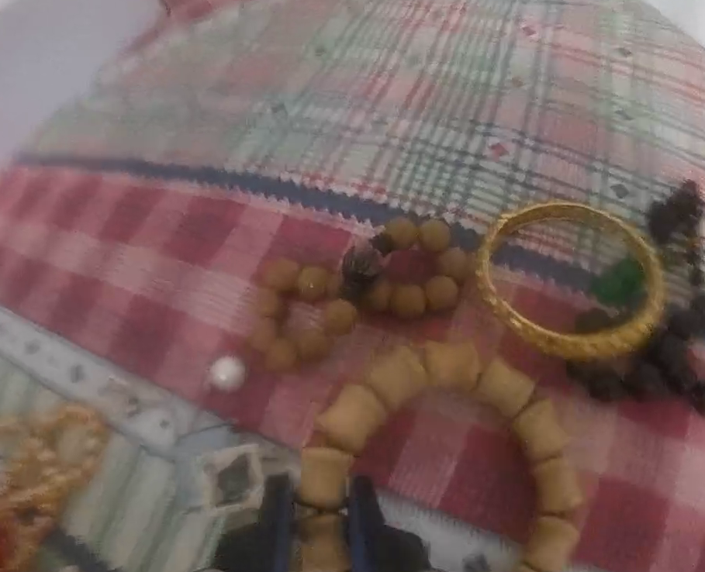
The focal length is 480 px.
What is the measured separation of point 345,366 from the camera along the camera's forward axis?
0.153 m

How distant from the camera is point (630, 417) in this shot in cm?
13.0

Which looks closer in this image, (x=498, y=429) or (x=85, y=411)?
(x=498, y=429)

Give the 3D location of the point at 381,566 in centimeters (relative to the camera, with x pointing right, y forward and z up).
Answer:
(0.6, 7.5, -5.0)

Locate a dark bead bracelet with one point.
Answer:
[675,363]

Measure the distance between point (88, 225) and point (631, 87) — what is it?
0.911 feet

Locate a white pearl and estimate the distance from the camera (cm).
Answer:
(226, 372), 15.2 cm

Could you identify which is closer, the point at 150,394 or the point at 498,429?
the point at 498,429

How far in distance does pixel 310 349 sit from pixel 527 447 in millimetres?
74

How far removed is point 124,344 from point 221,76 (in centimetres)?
16.0

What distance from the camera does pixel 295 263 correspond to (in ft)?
0.551

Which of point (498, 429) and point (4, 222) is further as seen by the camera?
point (4, 222)

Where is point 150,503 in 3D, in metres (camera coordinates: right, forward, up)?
(-0.069, 0.139, -0.073)

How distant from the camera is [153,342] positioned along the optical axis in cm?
16.8

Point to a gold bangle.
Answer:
(575, 285)

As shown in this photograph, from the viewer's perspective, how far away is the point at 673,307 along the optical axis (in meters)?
0.131

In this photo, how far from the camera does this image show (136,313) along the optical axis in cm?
17.6

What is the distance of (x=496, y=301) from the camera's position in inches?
5.68

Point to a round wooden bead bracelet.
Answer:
(365, 293)

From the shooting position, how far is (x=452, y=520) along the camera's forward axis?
12.5cm

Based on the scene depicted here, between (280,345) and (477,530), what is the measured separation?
0.085 m

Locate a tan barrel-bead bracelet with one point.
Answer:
(482,378)
